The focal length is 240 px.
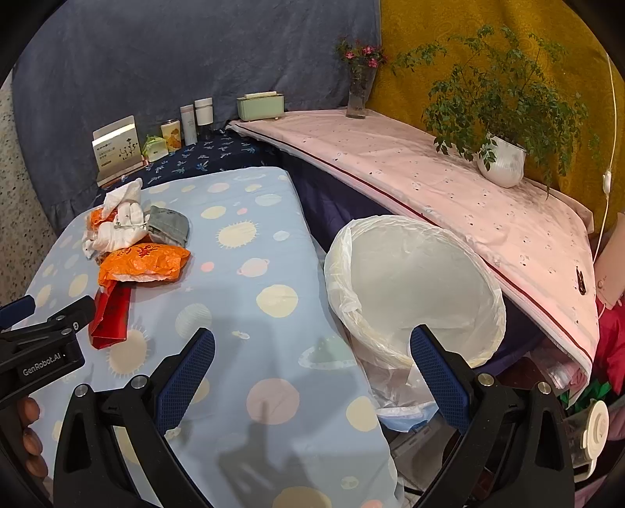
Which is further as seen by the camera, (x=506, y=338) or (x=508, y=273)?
(x=506, y=338)

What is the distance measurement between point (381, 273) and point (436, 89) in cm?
53.4

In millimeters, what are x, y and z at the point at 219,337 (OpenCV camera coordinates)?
(-101, 80, 236)

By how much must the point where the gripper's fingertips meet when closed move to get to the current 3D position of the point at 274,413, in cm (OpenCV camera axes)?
(-3.7, 9.7, 5.3)

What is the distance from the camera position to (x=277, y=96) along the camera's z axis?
82.3 cm

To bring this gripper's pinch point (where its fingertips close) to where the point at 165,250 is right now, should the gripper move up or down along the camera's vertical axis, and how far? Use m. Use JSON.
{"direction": "up", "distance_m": 0.054}

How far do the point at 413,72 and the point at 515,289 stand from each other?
102.7cm

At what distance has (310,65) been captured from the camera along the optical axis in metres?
0.898

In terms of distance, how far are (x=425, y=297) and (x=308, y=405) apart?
1.017 ft

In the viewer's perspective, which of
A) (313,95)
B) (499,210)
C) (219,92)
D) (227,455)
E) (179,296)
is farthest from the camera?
(313,95)

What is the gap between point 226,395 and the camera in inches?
7.51

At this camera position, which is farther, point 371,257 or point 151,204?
point 151,204

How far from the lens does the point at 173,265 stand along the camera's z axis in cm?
27.9

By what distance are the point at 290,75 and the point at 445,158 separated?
2.739ft

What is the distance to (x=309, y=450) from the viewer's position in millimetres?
159

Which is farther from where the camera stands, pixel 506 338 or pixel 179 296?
pixel 506 338

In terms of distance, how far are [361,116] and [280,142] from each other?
60.6 cm

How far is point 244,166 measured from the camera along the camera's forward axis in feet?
2.644

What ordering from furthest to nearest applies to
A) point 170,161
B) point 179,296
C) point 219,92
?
point 219,92, point 170,161, point 179,296

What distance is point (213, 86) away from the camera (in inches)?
31.16

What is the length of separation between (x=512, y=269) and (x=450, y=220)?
131 mm

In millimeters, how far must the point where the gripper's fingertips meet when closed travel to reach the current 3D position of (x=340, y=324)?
135

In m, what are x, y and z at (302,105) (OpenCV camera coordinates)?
(-0.060, -0.819, 1.070)

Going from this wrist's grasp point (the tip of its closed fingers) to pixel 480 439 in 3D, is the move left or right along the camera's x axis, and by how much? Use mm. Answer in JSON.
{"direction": "right", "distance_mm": 42}

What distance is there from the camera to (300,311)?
0.265 meters

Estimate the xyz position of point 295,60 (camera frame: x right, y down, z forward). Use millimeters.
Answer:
(-91, -971, 858)

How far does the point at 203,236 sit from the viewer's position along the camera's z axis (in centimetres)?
35.9
